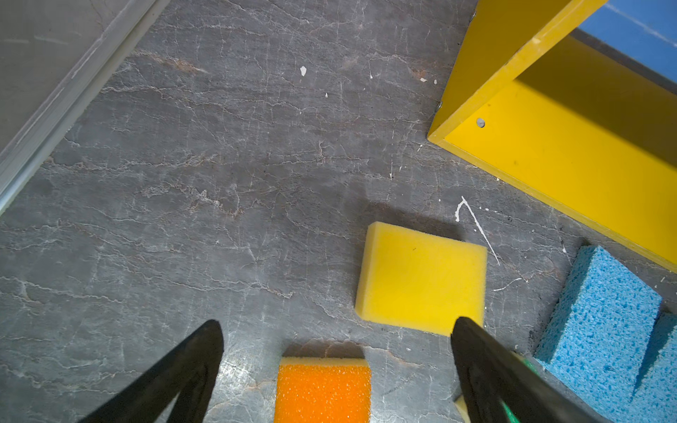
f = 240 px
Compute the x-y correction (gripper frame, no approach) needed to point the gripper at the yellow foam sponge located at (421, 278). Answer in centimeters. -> right 6.8 centimeters; down 4.7 centimeters
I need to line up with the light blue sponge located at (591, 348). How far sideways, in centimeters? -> right 22.5 centimeters
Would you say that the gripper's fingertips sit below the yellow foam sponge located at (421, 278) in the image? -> yes
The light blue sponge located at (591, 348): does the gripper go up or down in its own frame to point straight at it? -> down
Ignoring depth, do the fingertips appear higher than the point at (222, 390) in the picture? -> yes
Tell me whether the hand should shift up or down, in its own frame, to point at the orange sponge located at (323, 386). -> down
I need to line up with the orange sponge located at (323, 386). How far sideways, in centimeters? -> left 1.0 centimeters
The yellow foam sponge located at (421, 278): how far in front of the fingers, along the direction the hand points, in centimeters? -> about 7.9 centimeters
